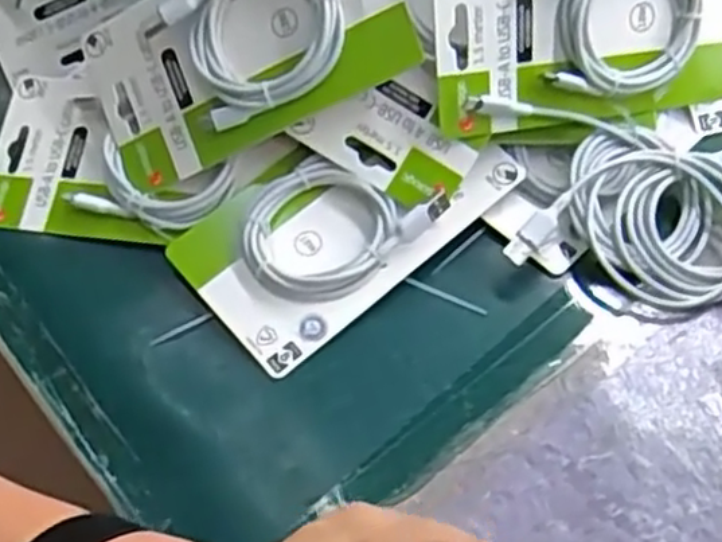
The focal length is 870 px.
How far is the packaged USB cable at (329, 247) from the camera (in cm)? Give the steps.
Endpoints: (247, 352), (498, 147)
Physical size ~ 17.6 cm
Size in pixels = sqrt((498 - 247)**2 + (352 - 147)**2) = 324 px
Depth = focal length * physical size / size in pixels = 870 * 17.6 / 324 = 47.3 cm
